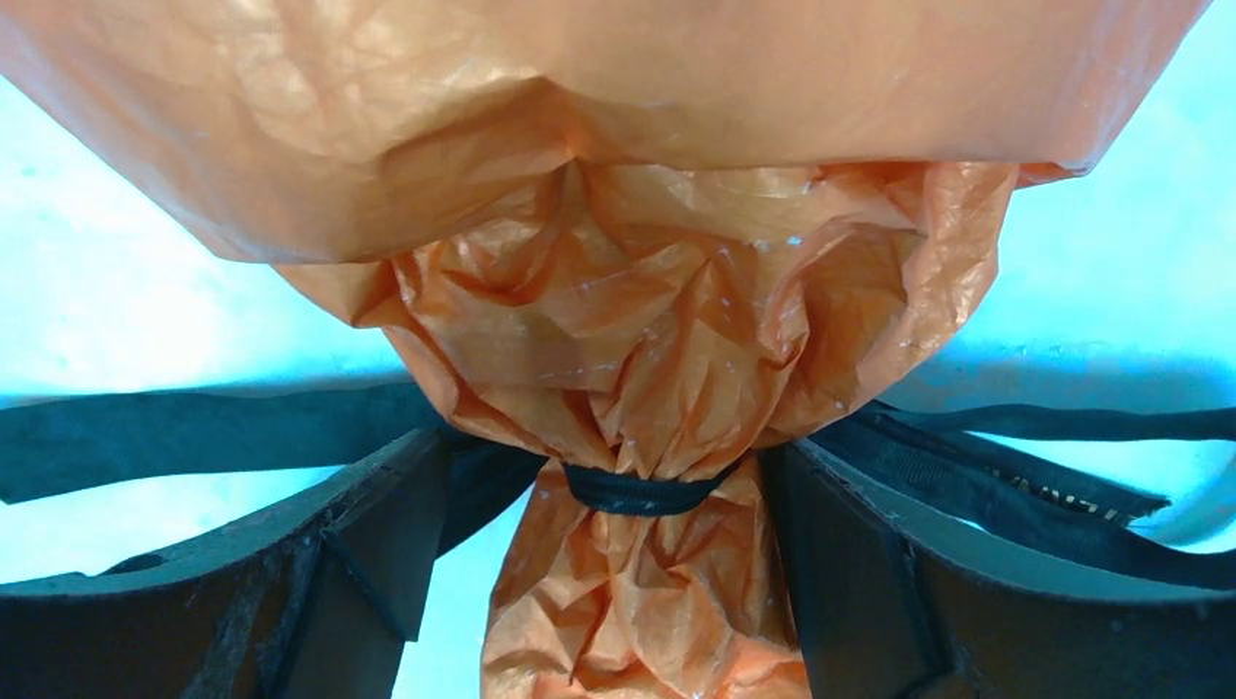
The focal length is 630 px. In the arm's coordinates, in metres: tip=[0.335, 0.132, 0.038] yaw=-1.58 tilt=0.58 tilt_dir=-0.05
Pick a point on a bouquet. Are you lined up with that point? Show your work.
Bouquet: at (642, 364)
Where the gripper would land: (601, 440)
Offset right in the image ≈ 0.007 m
Offset up in the image ≈ 0.030 m
Image right, in the arm's axes = (cos(yaw), sin(yaw)) = (cos(-1.58), sin(-1.58)) = (-0.009, -1.000)
Image up, in the arm's axes = (-sin(yaw), cos(yaw)) = (1.000, -0.009)
Move = offset right × image right + offset up × image up = 0.007 × (-0.009, -1.000) + 0.030 × (1.000, -0.009) = (0.030, -0.007) m
Goal = tip + move = (0.335, 0.132) + (0.030, -0.007) = (0.365, 0.125) m
Distance to move = √(0.030² + (-0.007)²) = 0.031 m
Lined up (within 0.02 m)? 0.031 ≥ 0.02, so no
